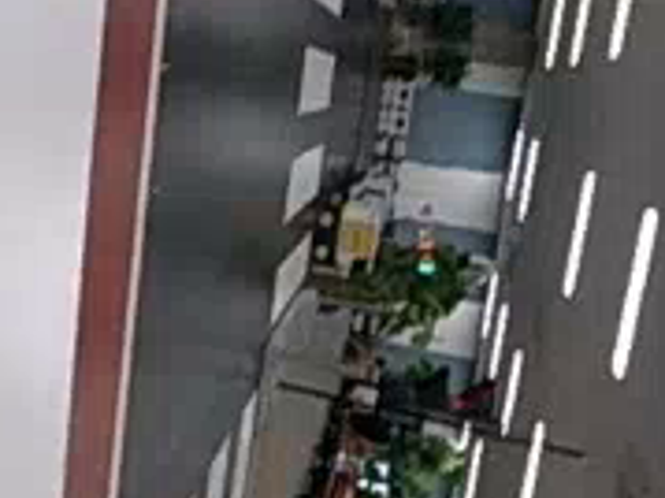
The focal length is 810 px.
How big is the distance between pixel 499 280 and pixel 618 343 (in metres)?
6.056

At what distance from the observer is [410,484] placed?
37.677 feet

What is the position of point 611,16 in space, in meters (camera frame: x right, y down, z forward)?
(2.855, -2.451, 9.006)

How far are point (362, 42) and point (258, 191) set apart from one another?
575.8 centimetres

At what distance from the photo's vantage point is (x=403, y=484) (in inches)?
451.65

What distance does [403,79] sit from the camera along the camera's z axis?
14.516 m

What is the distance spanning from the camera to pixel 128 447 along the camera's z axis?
351.8cm

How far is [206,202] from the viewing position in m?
4.208

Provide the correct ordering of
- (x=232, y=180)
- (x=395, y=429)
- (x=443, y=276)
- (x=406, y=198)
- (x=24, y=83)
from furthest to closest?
(x=406, y=198), (x=395, y=429), (x=443, y=276), (x=232, y=180), (x=24, y=83)

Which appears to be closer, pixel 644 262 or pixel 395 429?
pixel 644 262

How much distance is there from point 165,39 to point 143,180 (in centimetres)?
58.1

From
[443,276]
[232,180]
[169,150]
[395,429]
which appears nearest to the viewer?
[169,150]

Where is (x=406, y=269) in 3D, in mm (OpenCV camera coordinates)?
(837, 232, 10069)

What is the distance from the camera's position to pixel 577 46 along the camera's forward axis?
411.36 inches

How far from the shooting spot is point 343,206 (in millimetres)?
9695

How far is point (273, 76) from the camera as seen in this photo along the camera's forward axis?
5542 mm

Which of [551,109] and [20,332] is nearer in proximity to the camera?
[20,332]

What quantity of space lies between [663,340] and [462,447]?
6047mm

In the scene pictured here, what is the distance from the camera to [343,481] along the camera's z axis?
11373mm

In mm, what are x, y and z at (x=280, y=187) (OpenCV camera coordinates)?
(-429, -491, 6470)

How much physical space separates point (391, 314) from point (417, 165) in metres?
5.015

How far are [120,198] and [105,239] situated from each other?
6.97 inches

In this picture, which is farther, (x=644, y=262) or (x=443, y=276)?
(x=443, y=276)
